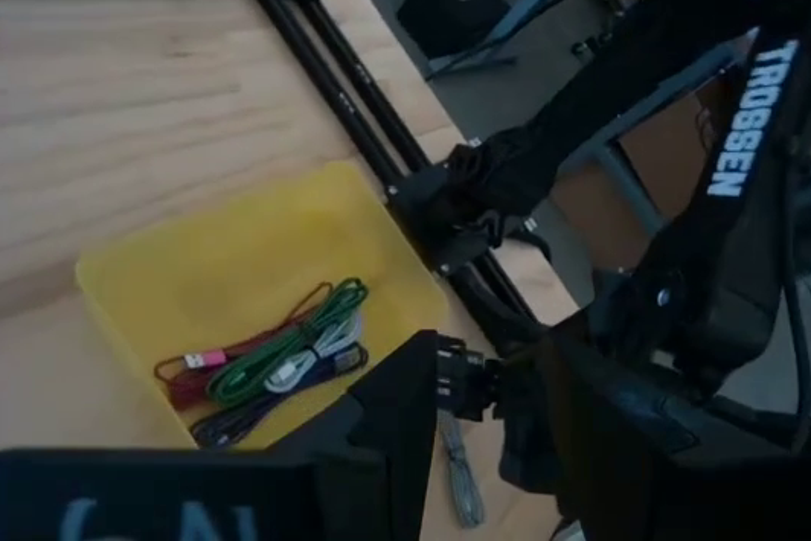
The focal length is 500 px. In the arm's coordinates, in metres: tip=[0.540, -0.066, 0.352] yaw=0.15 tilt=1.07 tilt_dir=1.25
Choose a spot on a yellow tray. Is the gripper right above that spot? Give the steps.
Yellow tray: at (200, 281)
Where the gripper would land: (146, 505)
Error right in the image ≈ -0.009 m, after correcting for the viewing angle (in raw pixels, the point is right of the landing spot)
Error up in the image ≈ 0.174 m
Image right, in the arm's axes = (cos(yaw), sin(yaw)) = (cos(0.15), sin(0.15)) = (0.989, 0.149)
Image up, in the arm's axes = (-sin(yaw), cos(yaw)) = (-0.149, 0.989)
Move = error right × image right + error up × image up = -0.009 × (0.989, 0.149) + 0.174 × (-0.149, 0.989) = (-0.035, 0.171) m
Target = tip + move = (0.540, -0.066) + (-0.035, 0.171) = (0.505, 0.105) m
Distance to move = √((-0.035)² + 0.171²) = 0.175 m
Lined up (within 0.02 m)? 0.175 ≥ 0.02, so no
